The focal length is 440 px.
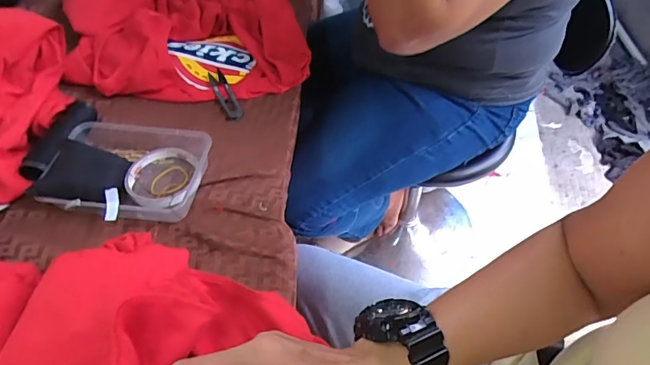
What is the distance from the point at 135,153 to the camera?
0.559 m

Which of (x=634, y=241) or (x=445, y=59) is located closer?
(x=634, y=241)

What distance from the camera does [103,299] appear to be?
1.259 ft

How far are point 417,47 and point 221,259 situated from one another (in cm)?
32.2

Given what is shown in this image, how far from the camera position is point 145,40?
634 millimetres

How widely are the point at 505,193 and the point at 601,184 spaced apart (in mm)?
283

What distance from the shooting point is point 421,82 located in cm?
69.1

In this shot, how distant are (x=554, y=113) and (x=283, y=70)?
1.161 metres

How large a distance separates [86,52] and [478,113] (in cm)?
60.5

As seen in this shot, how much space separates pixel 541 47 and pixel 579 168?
83.8 centimetres

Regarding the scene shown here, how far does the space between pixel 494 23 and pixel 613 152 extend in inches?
39.63

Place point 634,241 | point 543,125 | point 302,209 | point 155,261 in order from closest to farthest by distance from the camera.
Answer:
point 634,241 → point 155,261 → point 302,209 → point 543,125

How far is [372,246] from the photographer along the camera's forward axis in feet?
3.832

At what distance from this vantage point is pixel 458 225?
4.171ft

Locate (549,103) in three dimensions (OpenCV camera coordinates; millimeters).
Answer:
(746, -261, 1468)

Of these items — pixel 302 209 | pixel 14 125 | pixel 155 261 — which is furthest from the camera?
pixel 302 209

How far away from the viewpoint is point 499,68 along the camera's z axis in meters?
0.663

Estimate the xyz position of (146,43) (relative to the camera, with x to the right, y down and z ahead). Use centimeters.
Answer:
(-25.6, -20.0, 63.4)

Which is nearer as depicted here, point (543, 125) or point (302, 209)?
point (302, 209)

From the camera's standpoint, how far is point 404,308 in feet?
1.041

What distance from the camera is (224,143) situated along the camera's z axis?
569 mm

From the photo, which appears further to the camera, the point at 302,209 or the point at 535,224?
the point at 535,224

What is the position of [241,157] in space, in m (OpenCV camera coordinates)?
(-0.104, -0.031, 0.552)
